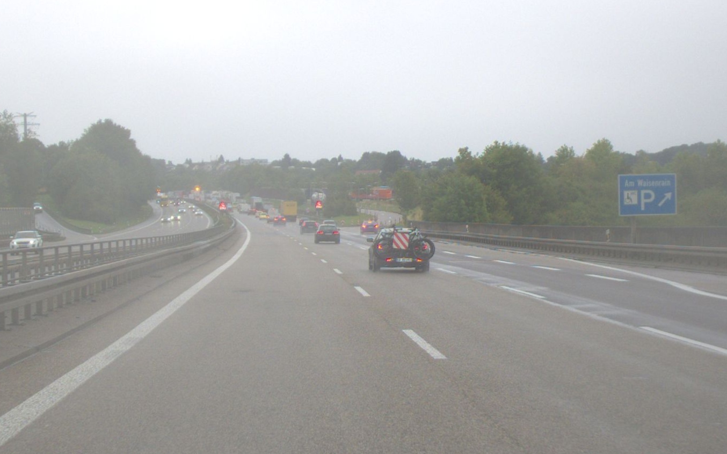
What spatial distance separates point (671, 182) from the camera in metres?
78.2

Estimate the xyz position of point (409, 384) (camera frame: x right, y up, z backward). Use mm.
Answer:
(463, -1553, -18281)

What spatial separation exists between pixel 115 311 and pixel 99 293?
16.1 feet

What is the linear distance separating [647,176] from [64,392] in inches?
2481

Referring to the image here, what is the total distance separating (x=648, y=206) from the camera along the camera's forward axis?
256 ft

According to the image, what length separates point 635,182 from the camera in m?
77.9

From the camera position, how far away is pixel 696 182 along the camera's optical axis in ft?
256

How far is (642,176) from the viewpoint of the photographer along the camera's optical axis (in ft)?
256

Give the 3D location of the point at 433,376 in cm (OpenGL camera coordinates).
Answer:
(72, -154, -1912)

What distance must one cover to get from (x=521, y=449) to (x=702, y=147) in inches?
2621

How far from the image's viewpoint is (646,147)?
256ft

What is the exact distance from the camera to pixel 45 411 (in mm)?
15305

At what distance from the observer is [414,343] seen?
80.6 ft

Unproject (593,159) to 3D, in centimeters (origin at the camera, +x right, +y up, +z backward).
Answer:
(975, 284, -7839)

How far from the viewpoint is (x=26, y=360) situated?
2009 centimetres
